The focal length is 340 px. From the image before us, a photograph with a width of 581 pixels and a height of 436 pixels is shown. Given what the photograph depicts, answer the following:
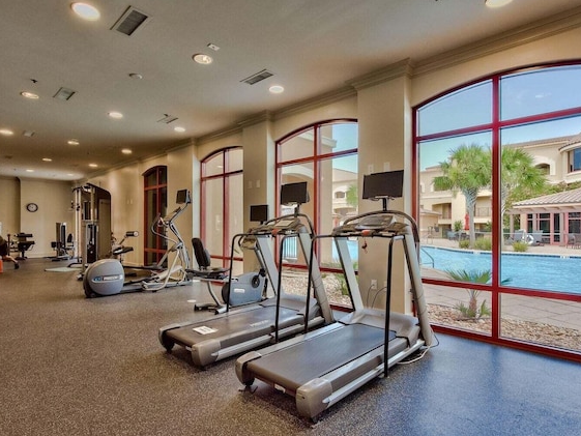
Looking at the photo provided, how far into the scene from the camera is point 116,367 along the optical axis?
3176 millimetres

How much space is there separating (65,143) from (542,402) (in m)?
10.1

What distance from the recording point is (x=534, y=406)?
2.57m

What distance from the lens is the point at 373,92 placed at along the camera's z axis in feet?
15.5

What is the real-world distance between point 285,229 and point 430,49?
2.73 metres

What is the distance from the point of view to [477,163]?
421 centimetres

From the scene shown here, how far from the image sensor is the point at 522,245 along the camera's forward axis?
3.89m

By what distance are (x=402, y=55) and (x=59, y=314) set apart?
591 cm

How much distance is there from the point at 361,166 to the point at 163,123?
439cm

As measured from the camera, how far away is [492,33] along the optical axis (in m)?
3.71

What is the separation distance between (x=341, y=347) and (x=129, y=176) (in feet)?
32.5

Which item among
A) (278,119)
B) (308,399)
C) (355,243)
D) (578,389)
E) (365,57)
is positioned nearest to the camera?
(308,399)

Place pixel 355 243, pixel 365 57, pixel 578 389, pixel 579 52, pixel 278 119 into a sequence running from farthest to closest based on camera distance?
pixel 278 119 → pixel 355 243 → pixel 365 57 → pixel 579 52 → pixel 578 389

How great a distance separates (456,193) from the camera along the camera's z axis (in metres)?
4.41

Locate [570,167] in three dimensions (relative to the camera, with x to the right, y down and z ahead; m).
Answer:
(2.95, -0.53, 3.62)

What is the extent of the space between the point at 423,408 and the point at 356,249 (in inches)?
113

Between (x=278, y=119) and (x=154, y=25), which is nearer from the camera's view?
(x=154, y=25)

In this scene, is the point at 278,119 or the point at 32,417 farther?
the point at 278,119

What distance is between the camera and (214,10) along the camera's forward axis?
10.7ft

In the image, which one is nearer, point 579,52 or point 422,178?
point 579,52

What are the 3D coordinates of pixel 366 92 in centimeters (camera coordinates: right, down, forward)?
(107, -177, 482)

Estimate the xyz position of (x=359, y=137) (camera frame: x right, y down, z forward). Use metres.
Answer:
(0.99, -1.16, 4.88)

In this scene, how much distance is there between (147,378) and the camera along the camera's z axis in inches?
117
